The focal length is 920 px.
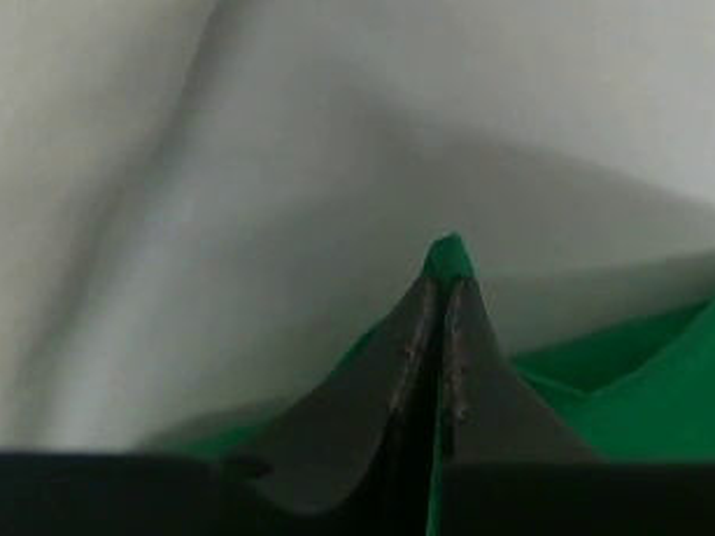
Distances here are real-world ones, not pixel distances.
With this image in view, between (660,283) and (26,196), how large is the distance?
0.400ft

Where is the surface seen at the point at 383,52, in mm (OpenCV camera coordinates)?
(5, -38, 159)

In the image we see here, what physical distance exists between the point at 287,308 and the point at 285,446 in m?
0.090

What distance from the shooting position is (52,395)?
0.565 feet

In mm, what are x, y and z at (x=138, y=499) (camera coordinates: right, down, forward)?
(-8, 8, 35)

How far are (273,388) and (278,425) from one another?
8.9cm

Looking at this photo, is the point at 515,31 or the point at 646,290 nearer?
the point at 515,31

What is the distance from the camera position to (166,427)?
179mm

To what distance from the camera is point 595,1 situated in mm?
162

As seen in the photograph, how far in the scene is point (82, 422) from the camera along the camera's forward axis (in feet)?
0.577

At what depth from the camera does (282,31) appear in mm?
154

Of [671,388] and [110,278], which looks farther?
[671,388]

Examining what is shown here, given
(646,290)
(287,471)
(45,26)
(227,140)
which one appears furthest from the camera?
(646,290)

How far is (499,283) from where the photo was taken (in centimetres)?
18.1

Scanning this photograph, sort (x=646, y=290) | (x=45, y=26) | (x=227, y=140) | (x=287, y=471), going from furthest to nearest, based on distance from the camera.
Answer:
(x=646, y=290), (x=227, y=140), (x=45, y=26), (x=287, y=471)

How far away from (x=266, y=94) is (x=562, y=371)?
0.275ft

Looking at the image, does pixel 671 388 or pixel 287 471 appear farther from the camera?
pixel 671 388

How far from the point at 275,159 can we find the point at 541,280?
59 mm

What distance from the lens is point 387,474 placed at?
0.076 meters

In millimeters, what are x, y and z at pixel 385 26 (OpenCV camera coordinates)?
(5, -42, 157)

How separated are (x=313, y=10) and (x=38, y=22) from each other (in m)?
0.043

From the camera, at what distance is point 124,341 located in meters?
0.171

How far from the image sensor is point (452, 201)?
0.172m
